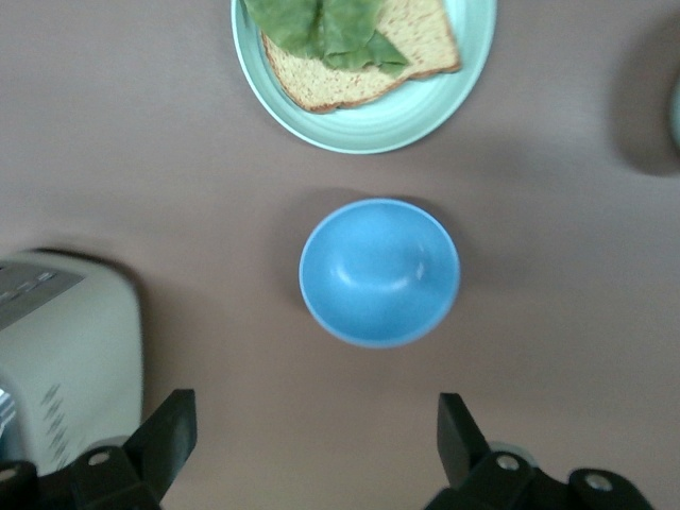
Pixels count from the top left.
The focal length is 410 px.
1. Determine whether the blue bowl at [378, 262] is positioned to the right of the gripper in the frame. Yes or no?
yes
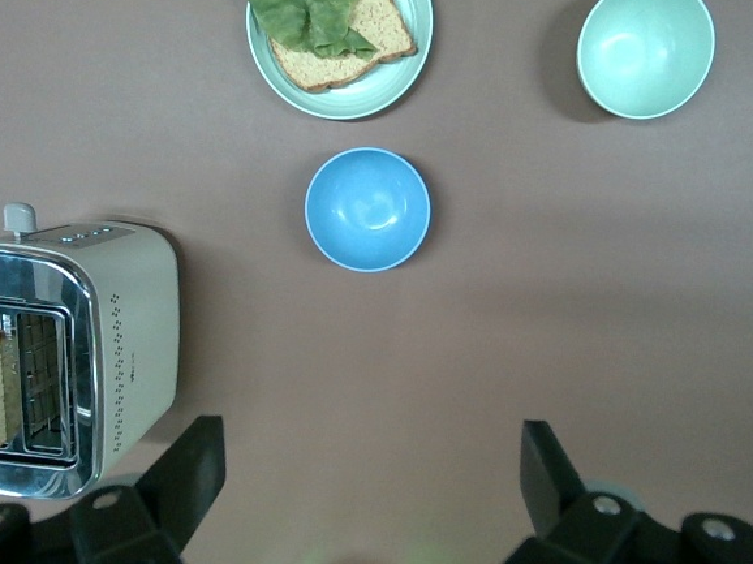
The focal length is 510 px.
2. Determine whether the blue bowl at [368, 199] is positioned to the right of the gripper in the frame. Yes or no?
no
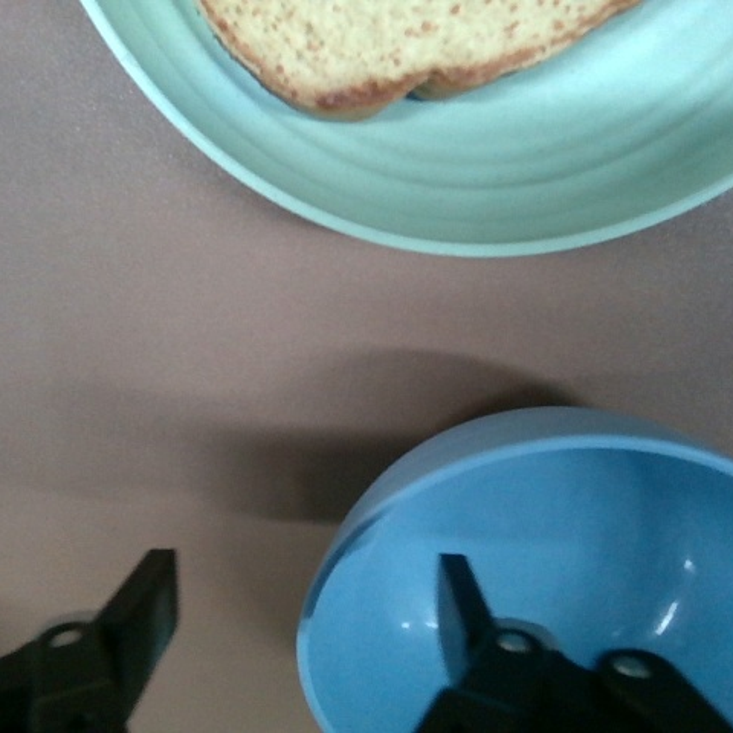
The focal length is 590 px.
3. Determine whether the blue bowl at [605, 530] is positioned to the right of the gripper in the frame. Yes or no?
yes
